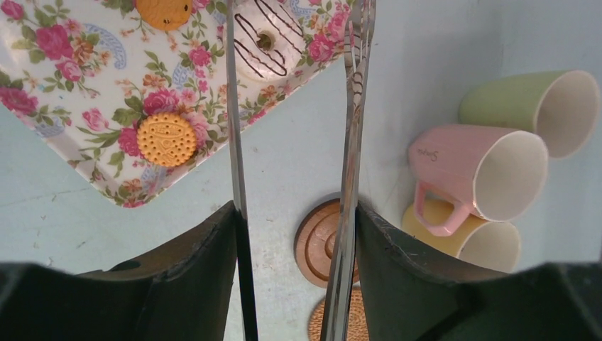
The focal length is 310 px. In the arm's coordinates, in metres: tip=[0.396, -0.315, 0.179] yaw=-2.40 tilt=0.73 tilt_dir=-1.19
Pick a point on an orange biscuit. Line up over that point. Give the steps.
Orange biscuit: at (166, 131)
Going straight down, the gripper lands at: (249, 155)
Error right in the image ~ -0.073 m
Error up in the image ~ 0.027 m
Image right, in the arm's axes = (cos(yaw), sin(yaw)) = (cos(-2.40), sin(-2.40)) = (-0.737, -0.675)
Image up, in the arm's axes = (-sin(yaw), cos(yaw)) = (0.675, -0.737)
Move = error right * image right + error up * image up = -0.073 * (-0.737, -0.675) + 0.027 * (0.675, -0.737) = (0.072, 0.029) m
Target = tip + move = (0.396, -0.315) + (0.072, 0.029) = (0.468, -0.286) m
Distance to move = sqrt(0.072**2 + 0.029**2) = 0.078 m
Lined up before the move (within 0.02 m)? 0.078 >= 0.02, so no
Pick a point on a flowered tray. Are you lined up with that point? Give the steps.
Flowered tray: at (96, 70)
Going straight down, the gripper lands at: (249, 155)
Error right in the image ~ -0.123 m
Error up in the image ~ 0.077 m
Image right, in the arm's axes = (cos(yaw), sin(yaw)) = (cos(-2.40), sin(-2.40)) = (-0.737, -0.675)
Image up, in the arm's axes = (-sin(yaw), cos(yaw)) = (0.675, -0.737)
Move = error right * image right + error up * image up = -0.123 * (-0.737, -0.675) + 0.077 * (0.675, -0.737) = (0.143, 0.026) m
Target = tip + move = (0.396, -0.315) + (0.143, 0.026) = (0.539, -0.289) m
Distance to move = sqrt(0.143**2 + 0.026**2) = 0.145 m
Lined up (within 0.02 m)? 0.145 >= 0.02, so no
